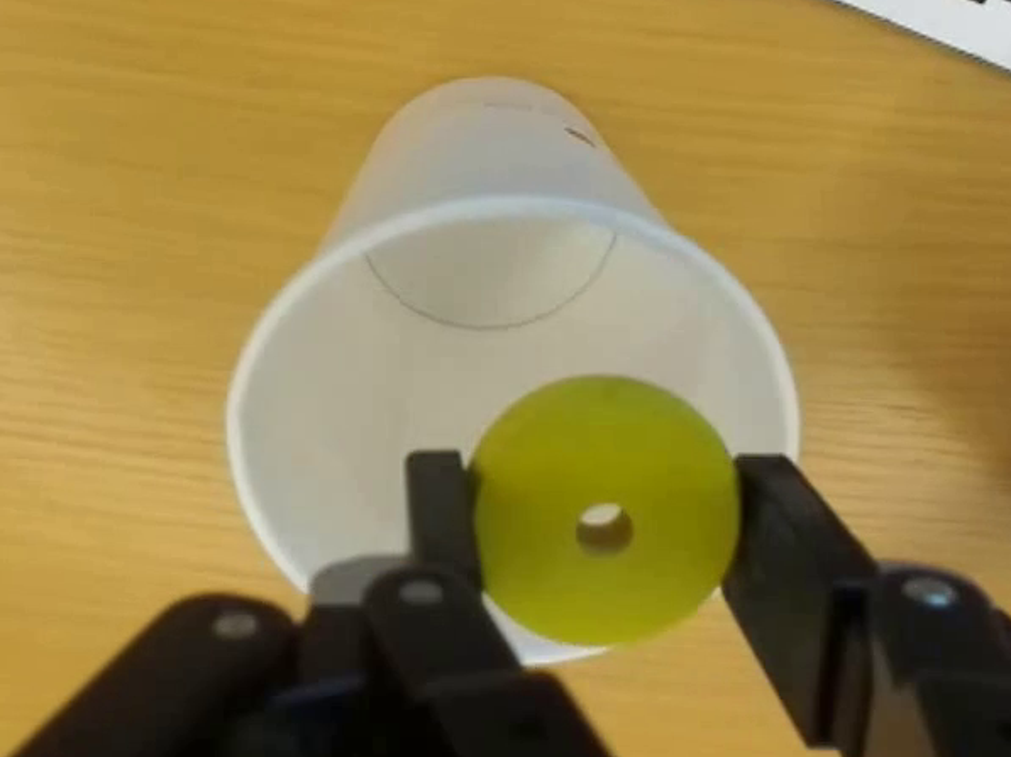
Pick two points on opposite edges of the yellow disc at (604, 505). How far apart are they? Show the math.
True size ≈ 3.7 cm
Edges: (604, 376), (604, 646)
Size in the image = 646 - 376 = 270 px
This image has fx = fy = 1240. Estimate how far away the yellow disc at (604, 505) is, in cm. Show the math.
Depth = focal length × true size / size in the image = 1240 × 3.7 / 270 = 17.0 cm
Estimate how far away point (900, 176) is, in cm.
28.3
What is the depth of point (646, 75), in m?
0.274
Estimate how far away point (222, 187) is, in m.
0.290
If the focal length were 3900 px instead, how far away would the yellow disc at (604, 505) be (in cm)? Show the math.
Depth = focal length × true size / size in the image = 3900 × 3.7 / 270 = 53.4 cm
